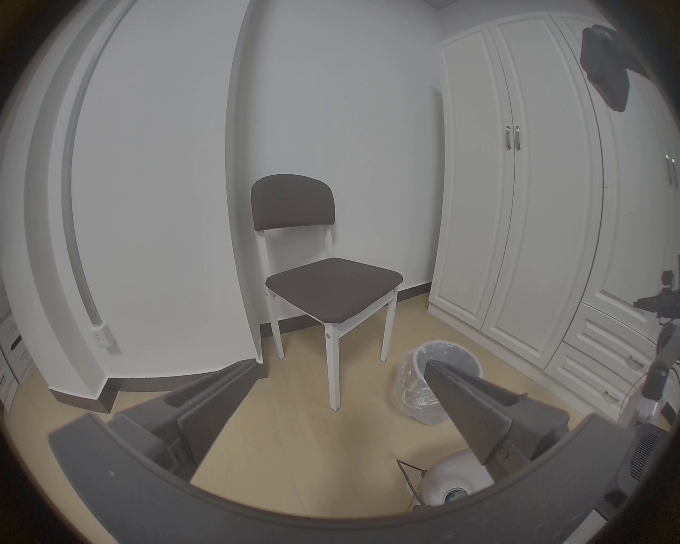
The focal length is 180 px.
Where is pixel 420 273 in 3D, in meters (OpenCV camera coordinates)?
(0.631, -0.002, 1.358)

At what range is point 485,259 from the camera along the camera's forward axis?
76.5 cm

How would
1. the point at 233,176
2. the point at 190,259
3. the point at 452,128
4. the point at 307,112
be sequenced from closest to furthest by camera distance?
1. the point at 190,259
2. the point at 233,176
3. the point at 307,112
4. the point at 452,128

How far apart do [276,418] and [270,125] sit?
1.18 meters

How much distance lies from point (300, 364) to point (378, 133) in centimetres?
126.1

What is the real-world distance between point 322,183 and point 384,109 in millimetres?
633

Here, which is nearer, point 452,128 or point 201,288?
point 201,288

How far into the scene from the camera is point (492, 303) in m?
0.75

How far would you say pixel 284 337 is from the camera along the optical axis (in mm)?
961

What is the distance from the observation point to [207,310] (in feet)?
1.74

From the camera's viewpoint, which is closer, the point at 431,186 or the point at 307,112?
the point at 307,112

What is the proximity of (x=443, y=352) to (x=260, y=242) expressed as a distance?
769mm

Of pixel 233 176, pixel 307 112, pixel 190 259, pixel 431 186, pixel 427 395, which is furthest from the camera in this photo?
pixel 431 186

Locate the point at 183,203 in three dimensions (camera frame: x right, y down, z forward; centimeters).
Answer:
(-44.8, -20.1, 40.8)

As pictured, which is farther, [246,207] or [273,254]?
[273,254]

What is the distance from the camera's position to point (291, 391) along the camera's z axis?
649mm

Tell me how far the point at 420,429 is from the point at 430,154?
1.50m

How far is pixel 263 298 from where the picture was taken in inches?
34.92

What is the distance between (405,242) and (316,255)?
2.048 feet

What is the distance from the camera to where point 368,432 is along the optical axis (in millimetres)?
492

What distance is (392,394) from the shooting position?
63.4cm

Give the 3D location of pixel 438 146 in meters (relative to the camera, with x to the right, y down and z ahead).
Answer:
(0.700, -0.899, 1.043)

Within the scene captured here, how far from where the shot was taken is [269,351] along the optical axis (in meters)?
0.85
